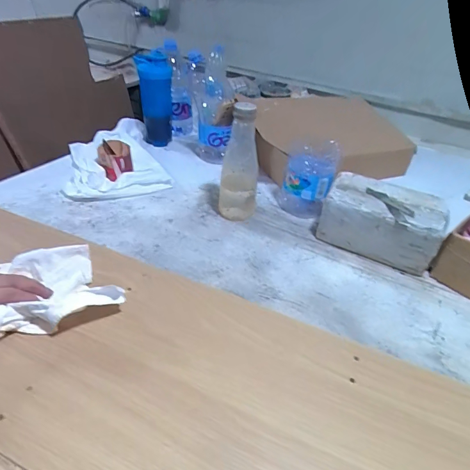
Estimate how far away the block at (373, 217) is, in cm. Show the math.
Edges: (325, 199), (442, 242)
Real size ≈ 23.9 cm
Size in pixels = √((442 − 325)² + (242 − 199)²) = 125 px
Focal length ≈ 360 px
Depth = focal length × real size / size in pixels = 360 × 23.9 / 125 = 68.8 cm
